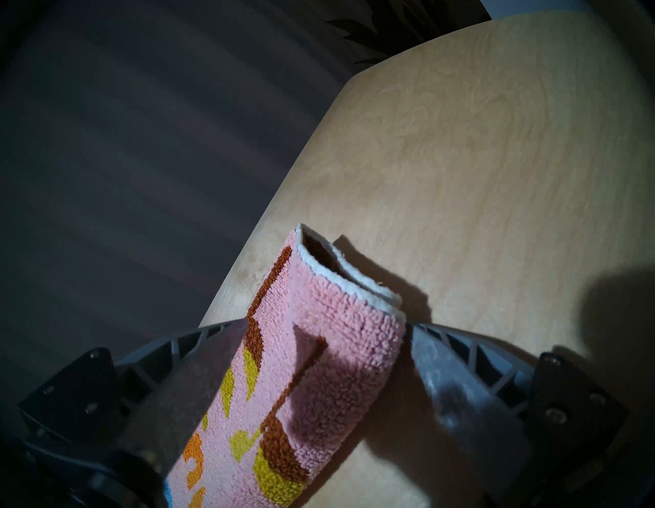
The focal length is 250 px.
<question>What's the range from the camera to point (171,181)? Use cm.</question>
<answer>About 73.0 cm</answer>
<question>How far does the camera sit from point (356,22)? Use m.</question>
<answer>About 0.711 m</answer>
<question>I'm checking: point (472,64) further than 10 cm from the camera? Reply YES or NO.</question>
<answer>YES</answer>
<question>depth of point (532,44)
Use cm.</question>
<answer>About 12.7 cm</answer>
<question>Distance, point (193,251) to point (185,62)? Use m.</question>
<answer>About 0.598 m</answer>
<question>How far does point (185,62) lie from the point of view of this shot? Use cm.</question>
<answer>About 63.9 cm</answer>
